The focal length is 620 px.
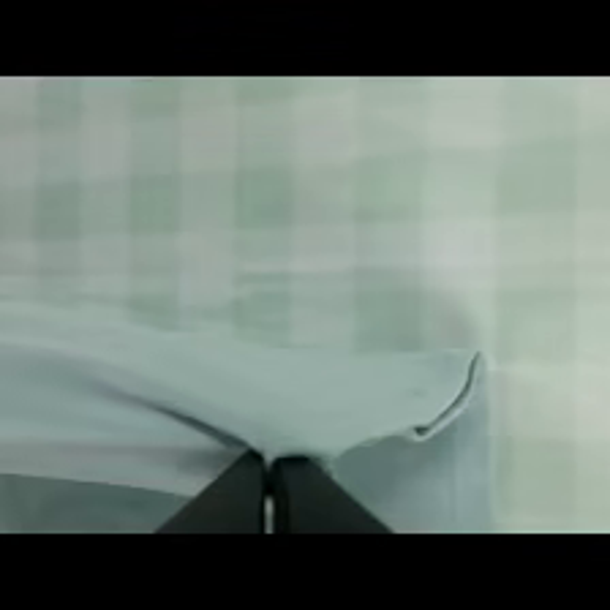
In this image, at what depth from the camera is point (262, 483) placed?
6.55 inches

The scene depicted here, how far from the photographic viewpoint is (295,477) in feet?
0.535

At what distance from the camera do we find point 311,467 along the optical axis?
0.172 meters

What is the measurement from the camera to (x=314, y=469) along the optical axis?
0.553 feet

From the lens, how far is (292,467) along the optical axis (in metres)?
0.171

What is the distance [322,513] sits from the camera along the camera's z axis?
140 mm
